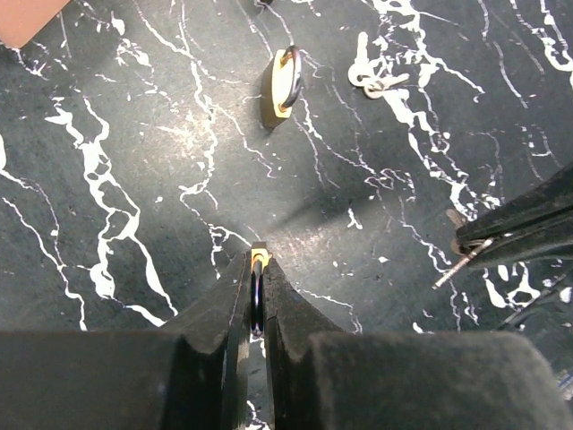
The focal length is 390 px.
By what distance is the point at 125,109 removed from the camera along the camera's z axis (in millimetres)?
218

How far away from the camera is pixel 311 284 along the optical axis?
0.253 m

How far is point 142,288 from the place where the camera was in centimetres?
22.4

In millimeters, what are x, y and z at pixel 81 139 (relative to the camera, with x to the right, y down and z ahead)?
(-117, -43, 212)

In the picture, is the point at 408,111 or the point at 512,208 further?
the point at 408,111

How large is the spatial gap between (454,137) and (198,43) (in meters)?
0.184

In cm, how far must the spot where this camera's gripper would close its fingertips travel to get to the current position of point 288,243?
10.0

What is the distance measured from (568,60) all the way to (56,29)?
355 millimetres

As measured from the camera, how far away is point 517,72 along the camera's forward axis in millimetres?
293

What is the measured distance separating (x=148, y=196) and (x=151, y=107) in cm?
5.2

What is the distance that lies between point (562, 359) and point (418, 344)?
1.199 ft

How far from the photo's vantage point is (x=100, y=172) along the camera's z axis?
215mm

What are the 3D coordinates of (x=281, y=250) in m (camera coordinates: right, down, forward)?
(-0.004, 0.023, 0.247)

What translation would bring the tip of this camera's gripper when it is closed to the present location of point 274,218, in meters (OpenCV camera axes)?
(0.004, -0.017, 0.096)

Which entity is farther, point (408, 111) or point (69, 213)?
point (408, 111)

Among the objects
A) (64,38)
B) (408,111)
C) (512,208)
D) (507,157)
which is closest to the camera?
(512,208)

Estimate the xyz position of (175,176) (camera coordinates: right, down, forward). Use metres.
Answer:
(-0.067, -0.023, 0.227)

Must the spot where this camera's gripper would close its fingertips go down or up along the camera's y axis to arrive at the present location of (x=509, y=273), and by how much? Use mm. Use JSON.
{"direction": "down", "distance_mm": 25}

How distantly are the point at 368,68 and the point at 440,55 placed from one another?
0.186 feet

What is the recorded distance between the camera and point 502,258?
0.148m

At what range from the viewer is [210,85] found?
0.231 meters

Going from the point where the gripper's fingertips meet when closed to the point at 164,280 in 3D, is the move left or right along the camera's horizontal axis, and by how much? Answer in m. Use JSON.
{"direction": "left", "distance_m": 0.062}

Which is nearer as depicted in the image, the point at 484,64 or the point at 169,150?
the point at 169,150

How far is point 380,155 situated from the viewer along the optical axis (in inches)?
10.39

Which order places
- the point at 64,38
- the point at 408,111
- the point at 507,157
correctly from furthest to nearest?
the point at 507,157
the point at 408,111
the point at 64,38

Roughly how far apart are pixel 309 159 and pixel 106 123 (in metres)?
0.123

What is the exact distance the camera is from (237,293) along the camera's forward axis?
0.102 metres
